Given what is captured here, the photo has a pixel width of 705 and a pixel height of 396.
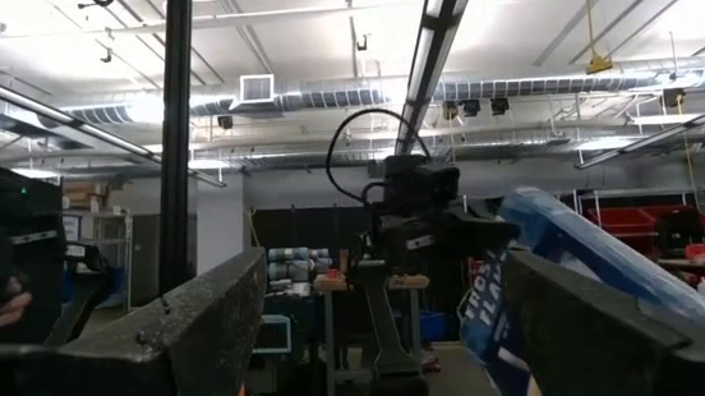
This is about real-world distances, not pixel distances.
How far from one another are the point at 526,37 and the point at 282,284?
110.35 inches

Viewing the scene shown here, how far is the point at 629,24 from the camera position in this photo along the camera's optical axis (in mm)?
3383

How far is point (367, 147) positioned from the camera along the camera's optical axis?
4.87m

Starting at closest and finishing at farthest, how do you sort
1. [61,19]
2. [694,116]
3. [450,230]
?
1. [450,230]
2. [61,19]
3. [694,116]

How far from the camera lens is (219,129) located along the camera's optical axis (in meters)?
4.62

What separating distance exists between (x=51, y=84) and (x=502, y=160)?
4.71 m

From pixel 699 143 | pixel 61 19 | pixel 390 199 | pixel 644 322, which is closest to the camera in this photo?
pixel 644 322

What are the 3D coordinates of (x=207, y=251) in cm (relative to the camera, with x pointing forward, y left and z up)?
(481.6, 171.1, -62.4)

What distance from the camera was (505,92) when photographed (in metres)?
3.78

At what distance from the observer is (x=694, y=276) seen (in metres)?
3.05

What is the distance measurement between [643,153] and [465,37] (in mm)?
3101

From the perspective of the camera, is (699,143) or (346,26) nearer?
(346,26)

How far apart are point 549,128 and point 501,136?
533 millimetres

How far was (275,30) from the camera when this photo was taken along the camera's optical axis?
10.696 ft

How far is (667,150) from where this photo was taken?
4917mm

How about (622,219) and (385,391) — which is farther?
(622,219)

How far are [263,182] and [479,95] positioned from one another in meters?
2.73

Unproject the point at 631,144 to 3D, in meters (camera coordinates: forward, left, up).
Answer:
(4.656, -3.118, 0.595)

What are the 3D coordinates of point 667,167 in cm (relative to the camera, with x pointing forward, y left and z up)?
(491.9, -370.8, 35.6)

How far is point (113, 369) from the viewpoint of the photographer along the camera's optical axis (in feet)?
0.15

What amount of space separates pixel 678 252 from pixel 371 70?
10.229ft

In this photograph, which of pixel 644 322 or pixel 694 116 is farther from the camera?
pixel 694 116

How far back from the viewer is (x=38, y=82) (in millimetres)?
3514
